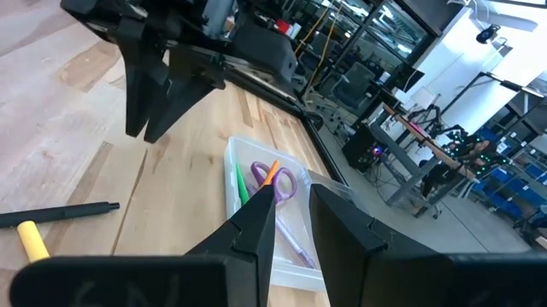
1. Suppose a hand passes sideways just in front of the lens, blocking the yellow marker at x=27, y=229 earlier than the orange pencil at x=276, y=162. From which side, left or right, did it enter?
left
2. If the arm drove the camera straight at either of the orange pencil at x=276, y=162 or the yellow marker at x=27, y=229 at the same speed, which would leave more time to stop before impact?
the orange pencil
3. If a line-scan sensor read this frame column by column starting from the right edge, which would it capture first, the orange pencil at x=276, y=162 or the yellow marker at x=27, y=229?
the orange pencil
